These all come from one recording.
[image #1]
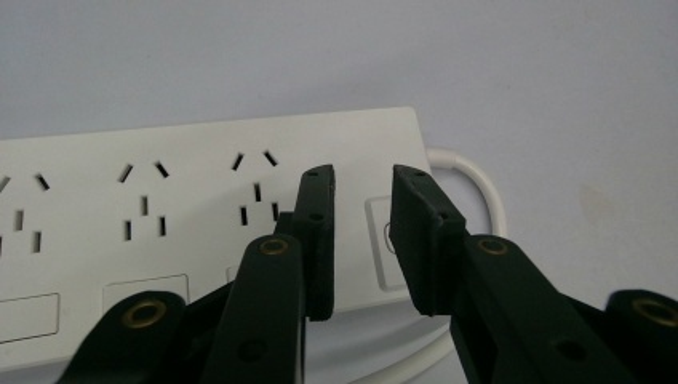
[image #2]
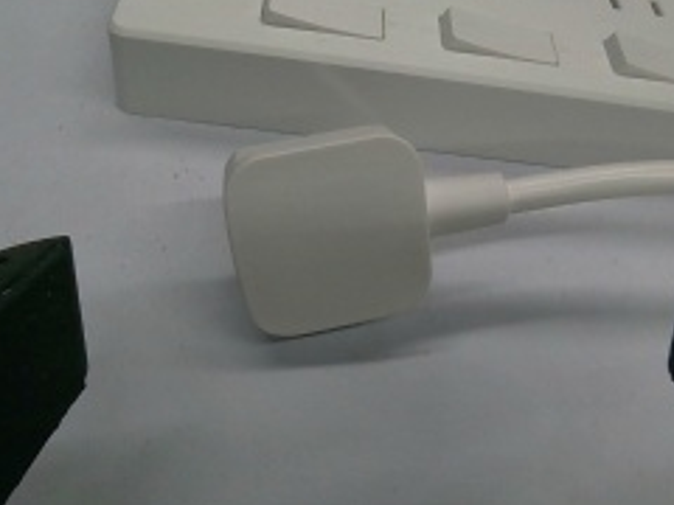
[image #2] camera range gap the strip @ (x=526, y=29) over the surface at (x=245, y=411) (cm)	3.9
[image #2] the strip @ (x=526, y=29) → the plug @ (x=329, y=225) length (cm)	8.7
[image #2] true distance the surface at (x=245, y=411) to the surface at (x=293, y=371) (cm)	1.2
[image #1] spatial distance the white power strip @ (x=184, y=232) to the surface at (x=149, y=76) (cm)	9.6
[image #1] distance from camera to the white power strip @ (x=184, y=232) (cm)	13.6
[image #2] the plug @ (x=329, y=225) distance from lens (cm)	11.0
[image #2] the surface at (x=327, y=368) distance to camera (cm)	12.5
